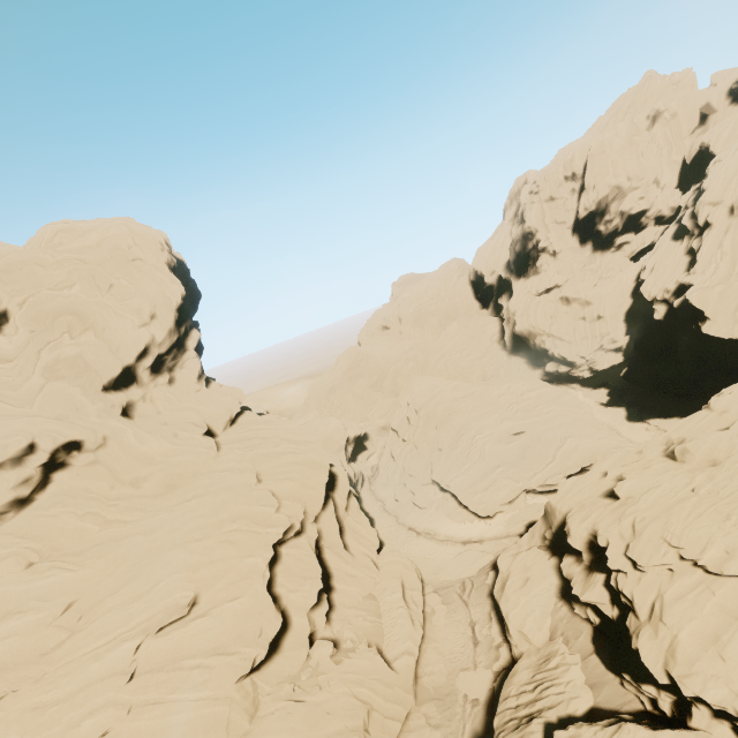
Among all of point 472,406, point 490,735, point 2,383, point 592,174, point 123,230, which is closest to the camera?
point 490,735

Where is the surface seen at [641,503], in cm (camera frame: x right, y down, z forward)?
(1553, 765, 2102)

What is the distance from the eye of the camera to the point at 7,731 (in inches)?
672

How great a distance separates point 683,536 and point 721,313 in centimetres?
3628

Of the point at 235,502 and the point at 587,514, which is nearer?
the point at 587,514

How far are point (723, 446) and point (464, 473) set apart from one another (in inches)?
1038

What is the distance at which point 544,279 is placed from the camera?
66562 mm

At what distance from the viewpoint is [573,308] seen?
63.2m

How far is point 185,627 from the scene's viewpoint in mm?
20500

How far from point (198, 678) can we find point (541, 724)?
16.7 meters

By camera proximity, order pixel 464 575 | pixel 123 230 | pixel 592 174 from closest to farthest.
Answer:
1. pixel 123 230
2. pixel 464 575
3. pixel 592 174

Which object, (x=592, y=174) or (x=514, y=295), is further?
(x=514, y=295)

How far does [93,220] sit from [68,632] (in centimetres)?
3509

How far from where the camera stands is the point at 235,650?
65.5ft

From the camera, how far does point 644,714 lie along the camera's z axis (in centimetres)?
1571

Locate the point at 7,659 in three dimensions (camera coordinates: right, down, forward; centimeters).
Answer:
(-1835, 1472, 1873)

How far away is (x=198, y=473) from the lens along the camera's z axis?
2805cm

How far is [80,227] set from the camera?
3444 centimetres

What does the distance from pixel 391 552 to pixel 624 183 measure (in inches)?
2547

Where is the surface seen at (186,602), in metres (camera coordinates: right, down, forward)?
(-10.25, 13.10, 20.70)

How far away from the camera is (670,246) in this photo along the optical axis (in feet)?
174

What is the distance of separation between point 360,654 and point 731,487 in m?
23.4
